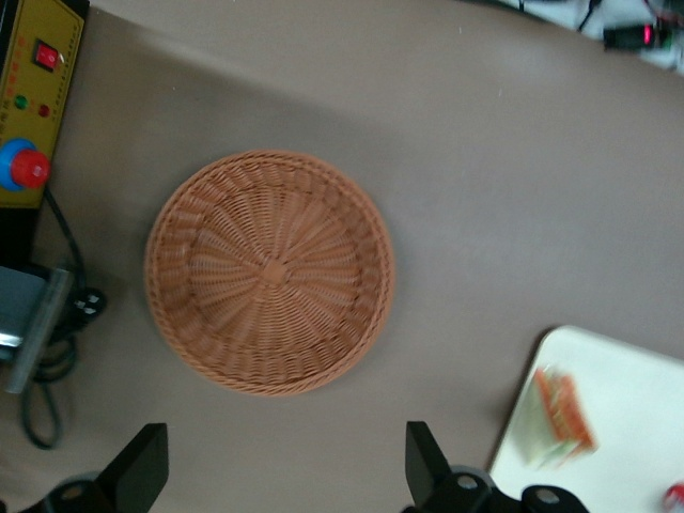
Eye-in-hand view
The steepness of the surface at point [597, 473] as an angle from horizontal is 1°.
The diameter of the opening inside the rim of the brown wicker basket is 27 cm.
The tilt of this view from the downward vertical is 6°.
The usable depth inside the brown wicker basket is 4 cm.
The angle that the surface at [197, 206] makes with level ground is 53°.
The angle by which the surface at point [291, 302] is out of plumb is 88°.
